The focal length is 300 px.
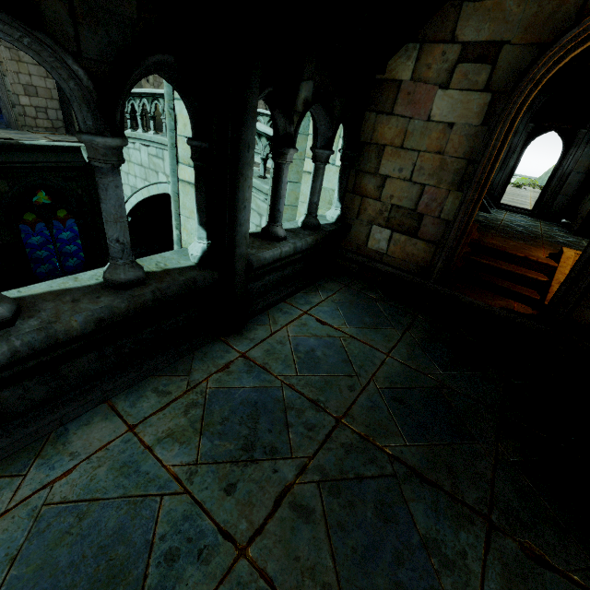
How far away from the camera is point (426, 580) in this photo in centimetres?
198

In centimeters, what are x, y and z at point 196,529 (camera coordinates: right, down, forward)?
(-68, 162, 204)

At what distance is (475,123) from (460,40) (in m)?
1.12

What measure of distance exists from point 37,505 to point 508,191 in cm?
2250

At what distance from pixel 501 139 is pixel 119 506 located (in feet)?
19.6

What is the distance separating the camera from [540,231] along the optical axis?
25.6 feet

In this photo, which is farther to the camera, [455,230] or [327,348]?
[455,230]

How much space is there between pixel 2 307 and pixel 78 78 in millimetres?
1626

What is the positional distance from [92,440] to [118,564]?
0.98 metres

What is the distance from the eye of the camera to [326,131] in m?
4.34

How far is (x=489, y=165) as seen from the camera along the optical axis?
4293mm

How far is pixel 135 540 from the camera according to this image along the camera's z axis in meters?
1.94

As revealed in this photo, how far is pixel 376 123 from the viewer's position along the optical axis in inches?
200

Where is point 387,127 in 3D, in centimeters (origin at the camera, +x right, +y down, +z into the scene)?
(157, -284, 500)

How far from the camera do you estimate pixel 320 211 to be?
6.29 meters

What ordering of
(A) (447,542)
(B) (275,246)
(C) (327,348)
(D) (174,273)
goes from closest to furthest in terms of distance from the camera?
(A) (447,542), (D) (174,273), (C) (327,348), (B) (275,246)

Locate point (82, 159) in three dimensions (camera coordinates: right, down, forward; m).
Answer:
(-7.76, -4.97, 10.77)

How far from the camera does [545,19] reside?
3.60 meters

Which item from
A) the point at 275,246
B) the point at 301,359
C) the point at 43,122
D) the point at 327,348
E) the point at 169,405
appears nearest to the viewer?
the point at 169,405

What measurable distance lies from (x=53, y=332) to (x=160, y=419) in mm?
1158

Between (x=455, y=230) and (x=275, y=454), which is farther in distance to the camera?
(x=455, y=230)

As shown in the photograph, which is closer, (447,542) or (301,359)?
(447,542)

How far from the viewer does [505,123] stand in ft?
13.3
